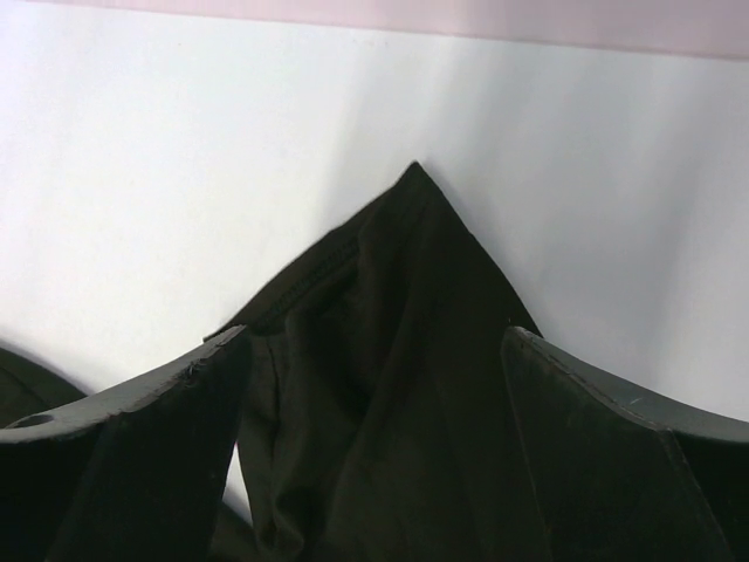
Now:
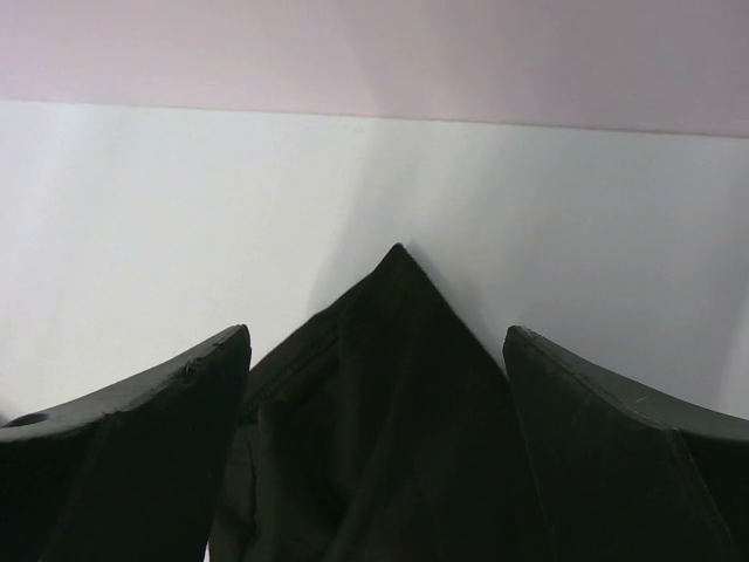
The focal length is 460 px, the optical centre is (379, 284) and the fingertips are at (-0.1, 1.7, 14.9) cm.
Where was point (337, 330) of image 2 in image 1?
[357, 244]
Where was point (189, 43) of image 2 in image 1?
out of view
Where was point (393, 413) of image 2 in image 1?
[412, 319]
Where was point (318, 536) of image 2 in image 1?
[346, 424]
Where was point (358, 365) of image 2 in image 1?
[378, 276]
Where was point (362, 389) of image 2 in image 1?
[382, 297]
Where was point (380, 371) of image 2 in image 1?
[400, 281]
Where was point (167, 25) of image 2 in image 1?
out of view
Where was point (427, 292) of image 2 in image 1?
[444, 208]
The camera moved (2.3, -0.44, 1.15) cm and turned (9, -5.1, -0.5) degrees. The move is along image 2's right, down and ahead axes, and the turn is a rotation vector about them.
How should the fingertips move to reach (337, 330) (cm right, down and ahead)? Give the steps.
In image 1: (357, 244)
Lens distortion: small
Corrected for the turn = (357, 244) rotated by (-9, 5.1, 0.5) degrees = (398, 316)
Parallax in x = 398 − 337 = 61 px
Pixels from centre = 398 − 379 = 19 px
Depth = (focal length × move right − pixels from centre × move ahead) / parallax = (460 × 2.3 − 19 × 1.15) / 61 = (1058 − 21.85) / 61 = 1036.15 / 61 = 17.0 cm
Right of the camera = (x − centre x) × depth / focal length = (337 − 379) × 17.0 / 460 = -1.6 cm
Down from the camera = (y − centre y) × depth / focal length = (330 − 284) × 17.0 / 460 = 1.7 cm
From the fingertips = (right, down, depth) − fingertips = (-1.6, 1.7, 17.0) − (-0.1, 1.7, 14.9) = (-1.5, 0.0, 2.1) cm
Would the fingertips close on that exact spot? maybe
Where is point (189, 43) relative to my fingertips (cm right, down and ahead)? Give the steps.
In image 1: out of view, so can't triangulate
Depth ≈ 19.0 cm
Right of the camera ≈ -8.0 cm
Down from the camera ≈ -10.1 cm
From the fingertips = (right, down, depth) − fingertips = (-8.0, -10.1, 19.0) − (-0.1, 1.7, 14.9) = (-7.9, -11.8, 4.1) cm
Would the fingertips close on that exact spot? no
